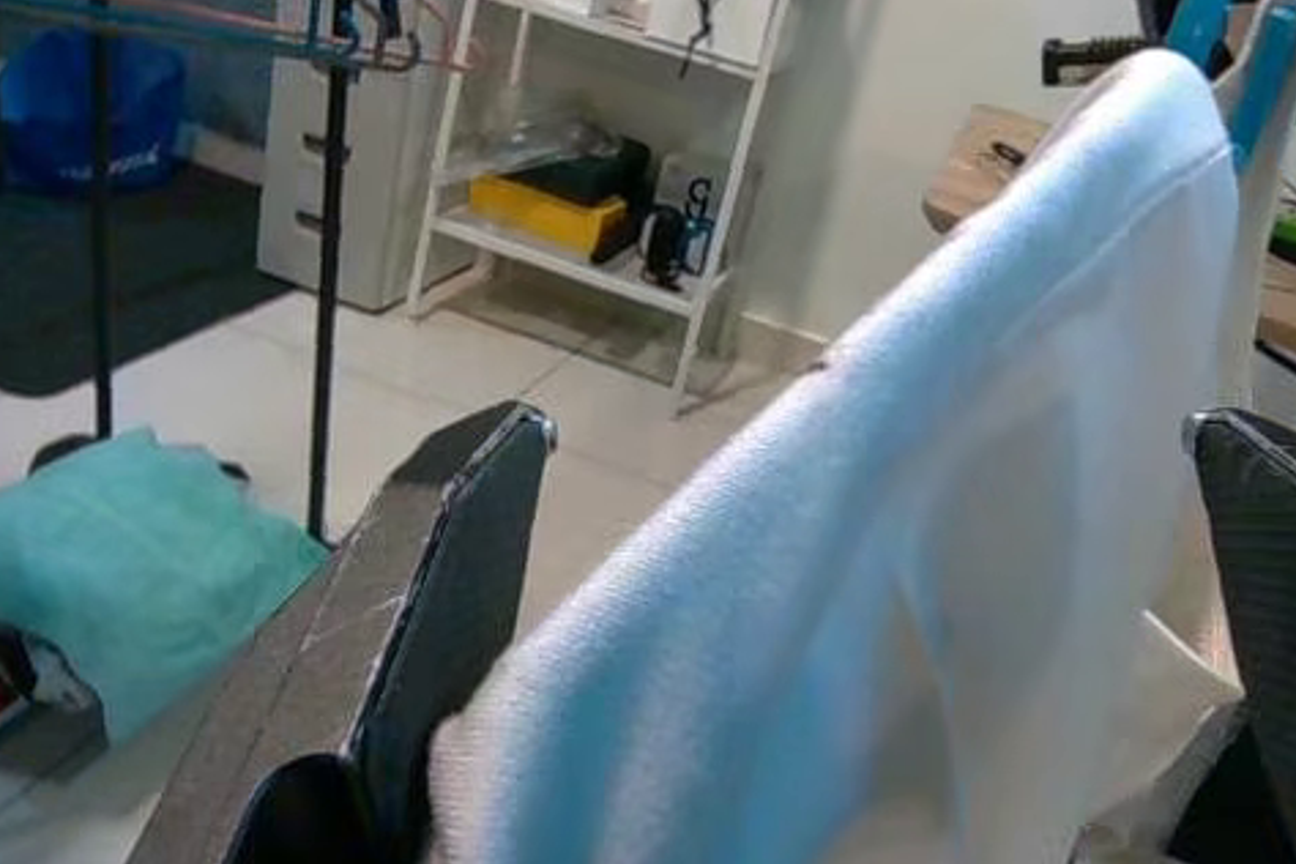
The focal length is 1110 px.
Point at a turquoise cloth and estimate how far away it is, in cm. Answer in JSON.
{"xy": [138, 559], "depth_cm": 97.6}
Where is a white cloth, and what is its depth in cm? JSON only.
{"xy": [728, 717], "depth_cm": 7.9}
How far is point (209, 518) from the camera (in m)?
1.037
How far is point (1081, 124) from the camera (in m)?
0.133
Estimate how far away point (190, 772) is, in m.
0.064
